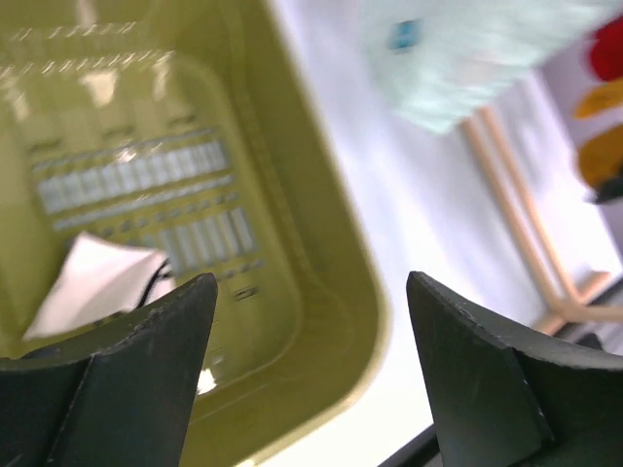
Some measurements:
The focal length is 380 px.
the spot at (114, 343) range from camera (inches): 3.2
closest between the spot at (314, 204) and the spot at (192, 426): spot at (192, 426)
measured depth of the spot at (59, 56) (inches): 12.6
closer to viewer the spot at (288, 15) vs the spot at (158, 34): spot at (158, 34)
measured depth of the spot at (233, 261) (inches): 15.5
